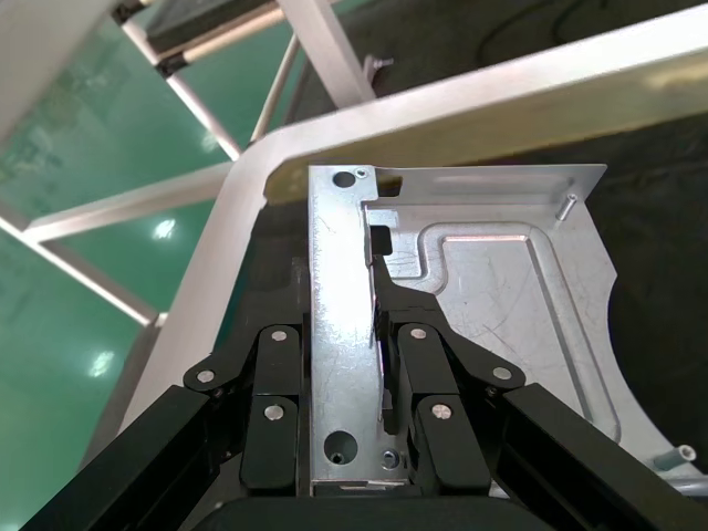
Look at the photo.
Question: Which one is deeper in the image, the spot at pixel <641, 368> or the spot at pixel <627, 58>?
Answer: the spot at pixel <627, 58>

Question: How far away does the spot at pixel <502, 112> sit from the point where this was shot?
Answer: 289 millimeters

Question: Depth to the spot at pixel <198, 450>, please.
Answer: 97 millimeters

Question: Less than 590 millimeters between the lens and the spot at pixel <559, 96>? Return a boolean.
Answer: true

